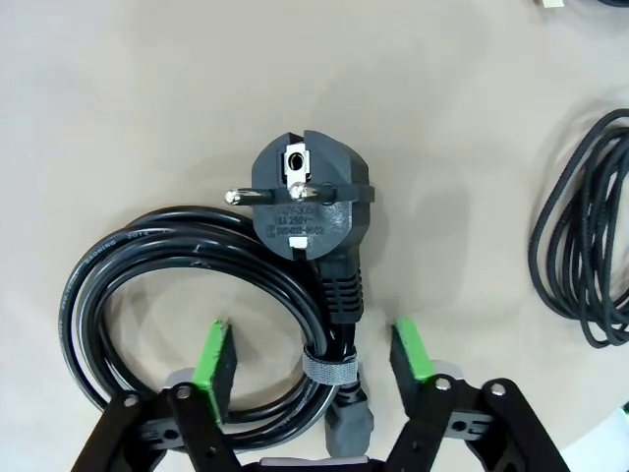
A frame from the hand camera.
- lens-to-point (501,335) distance: 16.4 cm
- lens-to-grey strap seen at (328,371) distance: 13.2 cm
- lens-to-point (139,318) distance: 14.3 cm
- lens-to-point (271,93) distance: 12.0 cm
- lens-to-point (239,229) distance: 12.7 cm
- lens-to-point (493,374) distance: 17.3 cm
- camera-to-point (93,74) distance: 11.0 cm
- point (312,227) distance to camera: 9.8 cm
